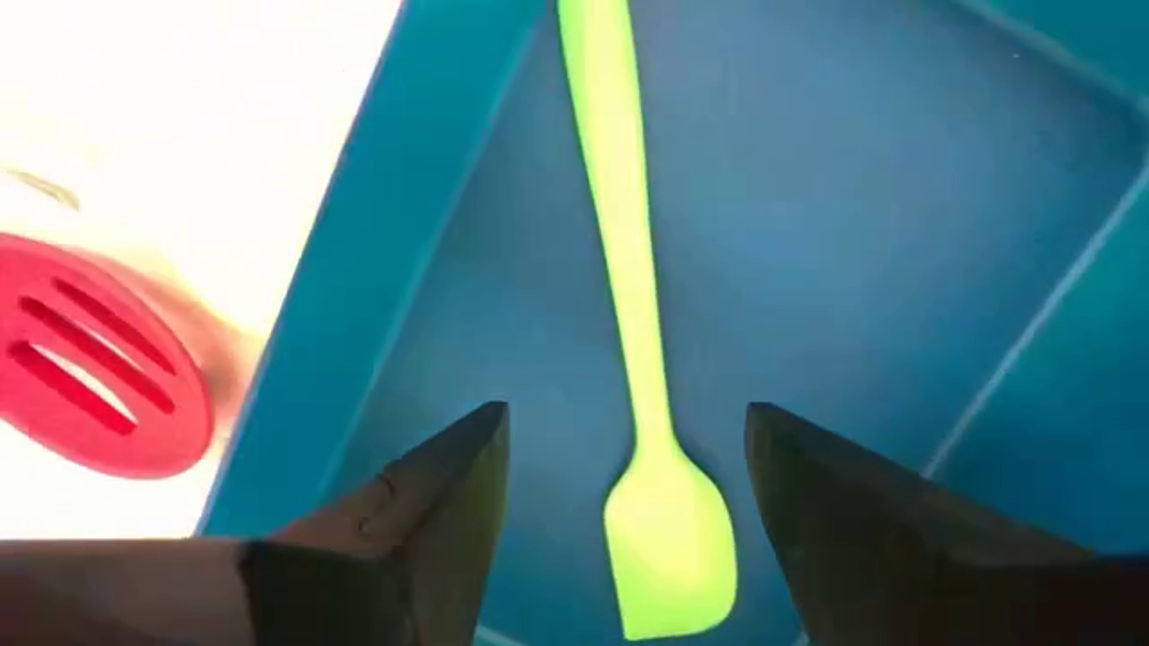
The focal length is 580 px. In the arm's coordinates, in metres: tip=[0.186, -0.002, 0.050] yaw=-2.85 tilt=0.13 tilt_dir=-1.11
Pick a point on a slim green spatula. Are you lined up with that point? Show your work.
Slim green spatula: pixel (632, 359)
Spot straight below the gripper: (616, 342)
Error right in the picture ≈ 0.005 m
Error up in the picture ≈ -0.006 m
Picture right, in the arm's axes = (cos(yaw), sin(yaw)) = (cos(-2.85), sin(-2.85)) = (-0.958, -0.287)
Picture up, in the arm's axes = (-sin(yaw), cos(yaw)) = (0.287, -0.958)
Move = error right × picture right + error up × picture up = 0.005 × (-0.958, -0.287) + (-0.006) × (0.287, -0.958) = (-0.007, 0.004) m
Target = tip + move = (0.186, -0.002) + (-0.007, 0.004) = (0.179, 0.002) m
Length of the move = √((-0.007)² + 0.004²) = 0.008 m
Lined up (within 0.02 m)? 0.008 < 0.02, so yes
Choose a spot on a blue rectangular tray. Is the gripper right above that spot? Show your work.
Blue rectangular tray: pixel (862, 214)
Spot straight below the gripper: (616, 342)
Error right in the picture ≈ 0.067 m
Error up in the picture ≈ 0.036 m
Picture right, in the arm's axes = (cos(yaw), sin(yaw)) = (cos(-2.85), sin(-2.85)) = (-0.958, -0.287)
Picture up, in the arm's axes = (-sin(yaw), cos(yaw)) = (0.287, -0.958)
Move = error right × picture right + error up × picture up = 0.067 × (-0.958, -0.287) + 0.036 × (0.287, -0.958) = (-0.054, -0.054) m
Target = tip + move = (0.186, -0.002) + (-0.054, -0.054) = (0.132, -0.056) m
Length of the move = √((-0.054)² + (-0.054)²) = 0.076 m
Lined up (within 0.02 m)? 0.076 ≥ 0.02, so no
